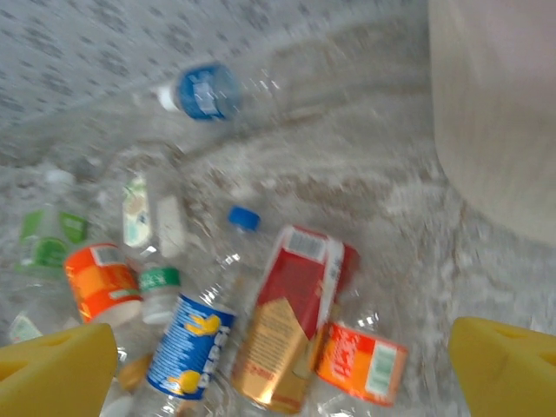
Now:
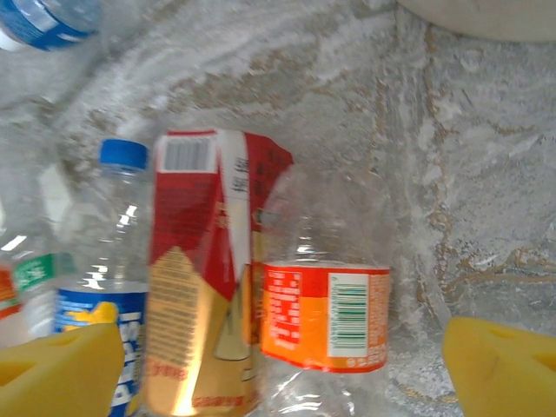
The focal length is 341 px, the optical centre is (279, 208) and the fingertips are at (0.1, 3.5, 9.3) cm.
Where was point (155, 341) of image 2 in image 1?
[255, 352]
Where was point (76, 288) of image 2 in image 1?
[196, 300]
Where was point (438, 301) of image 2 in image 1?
[431, 378]
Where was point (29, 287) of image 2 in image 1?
[153, 288]
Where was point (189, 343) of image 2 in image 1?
[280, 359]
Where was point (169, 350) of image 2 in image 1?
[265, 360]
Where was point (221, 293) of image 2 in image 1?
[306, 334]
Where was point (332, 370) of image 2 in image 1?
[365, 399]
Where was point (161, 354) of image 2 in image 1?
[258, 361]
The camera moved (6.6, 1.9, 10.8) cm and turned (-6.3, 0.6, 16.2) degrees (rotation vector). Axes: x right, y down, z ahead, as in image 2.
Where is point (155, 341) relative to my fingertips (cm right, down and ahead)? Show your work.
Match in image 1: (255, 352)
Lens distortion: small
Corrected for the turn = (255, 352) rotated by (6.3, -0.6, -16.2) degrees = (287, 311)
Disparity in x = 287 - 155 = 132 px
Pixels from centre = 287 - 279 = 8 px
Depth = (focal length * move right - pixels from centre * move ahead) / disparity = (341 * 6.6 - 8 * 10.8) / 132 = (2250.6 - 86.4) / 132 = 2164.2 / 132 = 16.4 cm
Right of the camera = (x - centre x) * depth / focal length = (155 - 279) * 16.4 / 341 = -6.0 cm
Down from the camera = (y - centre y) * depth / focal length = (341 - 208) * 16.4 / 341 = 6.4 cm
From the fingertips = (right, down, depth) - fingertips = (-6.0, 6.4, 16.4) - (0.1, 3.5, 9.3) = (-6.1, 2.9, 7.1) cm
Between the fingers? no
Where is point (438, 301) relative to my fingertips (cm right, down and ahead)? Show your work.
Match in image 1: (431, 378)
Lens distortion: small, but the parallax is too slight for a reliable depth
Depth by eye ≈ 17.0 cm
Right of the camera = (x - centre x) * depth / focal length = (438 - 279) * 17.0 / 341 = 7.9 cm
Down from the camera = (y - centre y) * depth / focal length = (301 - 208) * 17.0 / 341 = 4.6 cm
From the fingertips = (right, down, depth) - fingertips = (7.9, 4.6, 17.0) - (0.1, 3.5, 9.3) = (7.8, 1.1, 7.7) cm
Between the fingers? no
